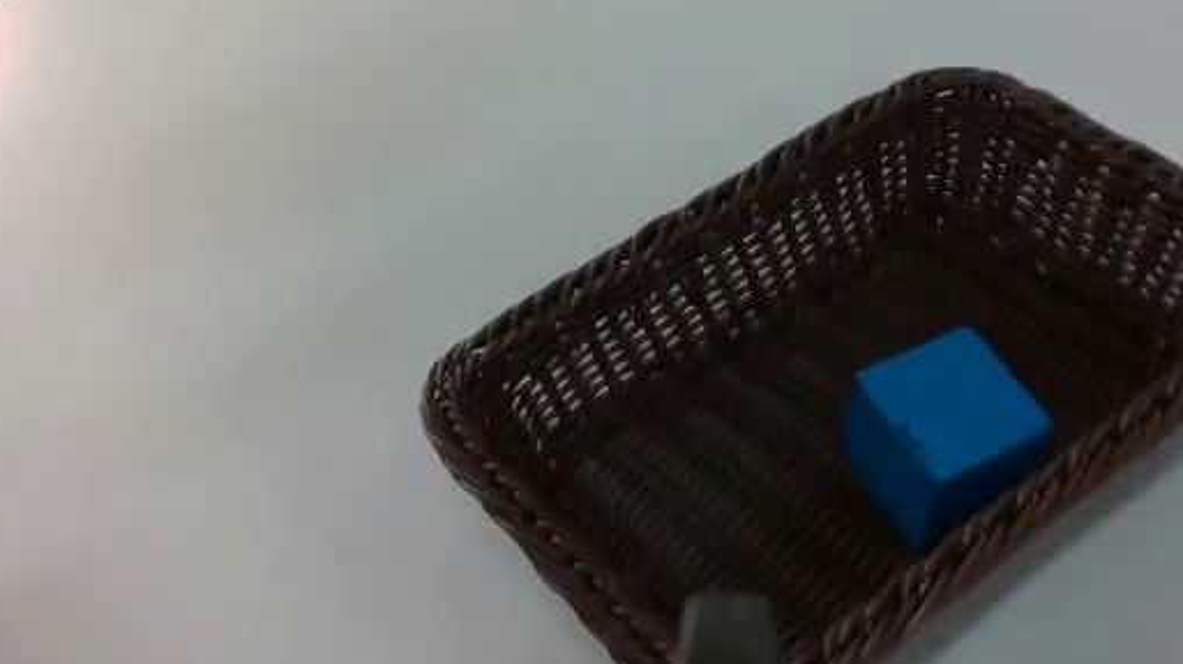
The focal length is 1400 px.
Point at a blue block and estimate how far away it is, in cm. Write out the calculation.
Location: (944, 429)
Edges: (862, 483), (1012, 375)
Apparent size = √((1012 - 862)² + (483 - 375)²) = 185 px
Physical size ≈ 6.9 cm
Distance from the camera = focal length · physical size / apparent size = 1400 · 6.9 / 185 = 52.2 cm
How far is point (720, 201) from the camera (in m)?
0.58
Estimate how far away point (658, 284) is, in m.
0.58
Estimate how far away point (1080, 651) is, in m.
0.51
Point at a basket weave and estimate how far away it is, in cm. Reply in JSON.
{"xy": [642, 420], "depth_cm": 58.4}
